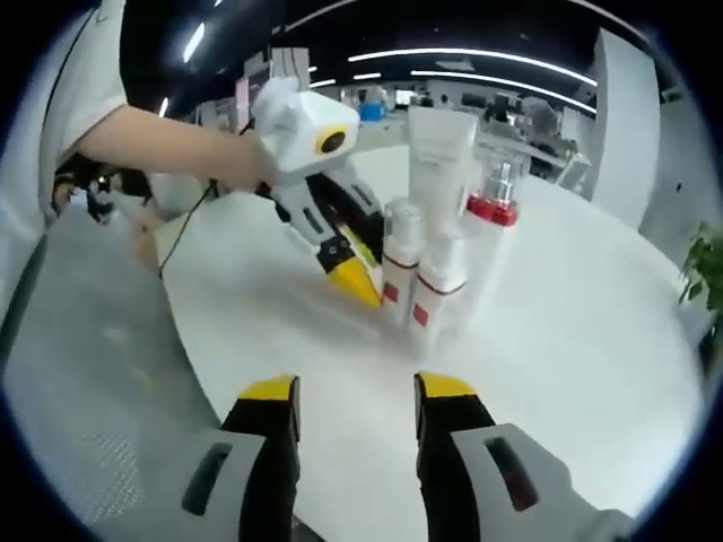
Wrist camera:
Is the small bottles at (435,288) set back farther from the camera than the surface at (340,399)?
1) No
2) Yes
1)

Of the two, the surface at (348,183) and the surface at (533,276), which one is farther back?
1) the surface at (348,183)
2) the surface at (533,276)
2)

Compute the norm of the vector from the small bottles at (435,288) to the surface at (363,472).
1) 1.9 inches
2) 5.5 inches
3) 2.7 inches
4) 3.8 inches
2)

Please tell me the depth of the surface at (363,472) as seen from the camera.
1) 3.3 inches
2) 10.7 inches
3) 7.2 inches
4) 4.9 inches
4)

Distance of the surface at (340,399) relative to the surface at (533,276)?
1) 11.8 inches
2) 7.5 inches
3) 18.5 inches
1)

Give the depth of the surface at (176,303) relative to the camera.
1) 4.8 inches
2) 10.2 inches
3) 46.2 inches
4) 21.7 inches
2)

